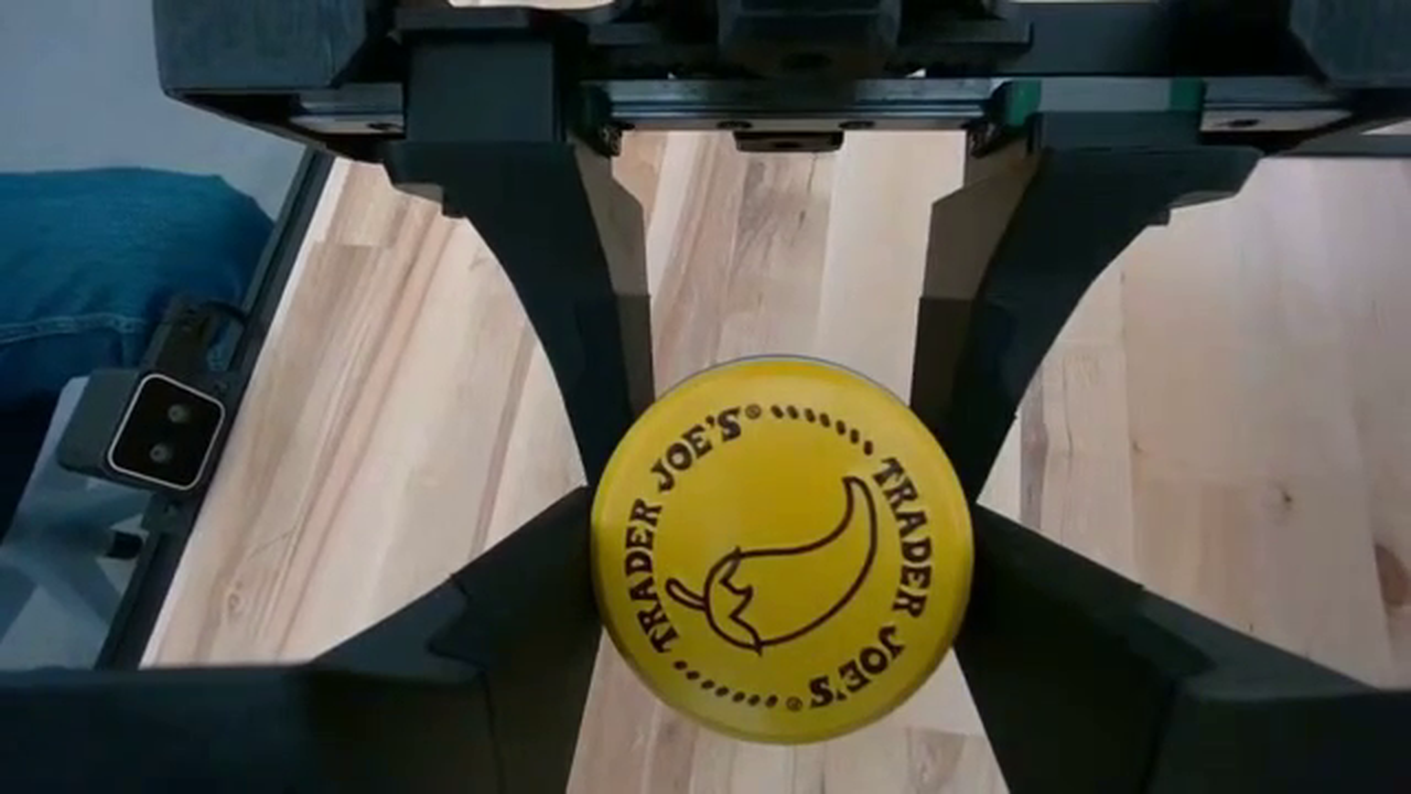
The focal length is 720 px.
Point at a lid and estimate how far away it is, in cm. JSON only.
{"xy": [781, 517], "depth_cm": 8.8}
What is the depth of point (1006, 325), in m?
0.108
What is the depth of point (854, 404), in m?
0.089
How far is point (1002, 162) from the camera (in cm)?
11.1
